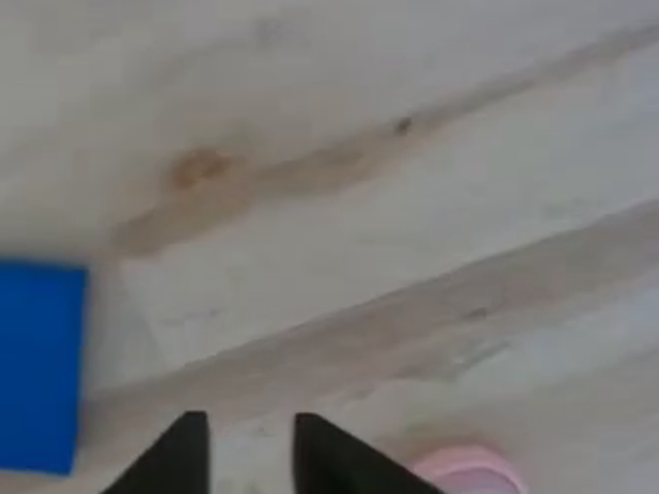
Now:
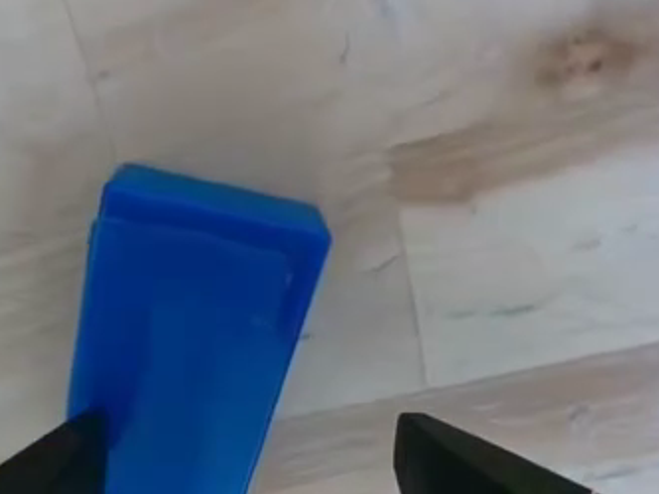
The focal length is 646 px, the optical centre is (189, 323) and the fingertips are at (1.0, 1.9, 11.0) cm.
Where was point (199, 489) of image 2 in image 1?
[40, 447]
